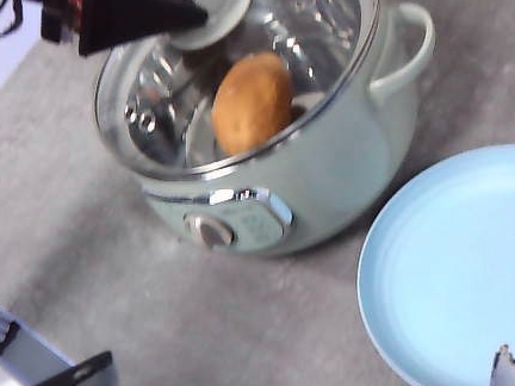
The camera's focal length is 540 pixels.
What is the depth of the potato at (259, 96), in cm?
44.5
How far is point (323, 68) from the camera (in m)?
0.496
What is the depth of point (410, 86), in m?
0.415
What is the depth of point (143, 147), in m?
0.427
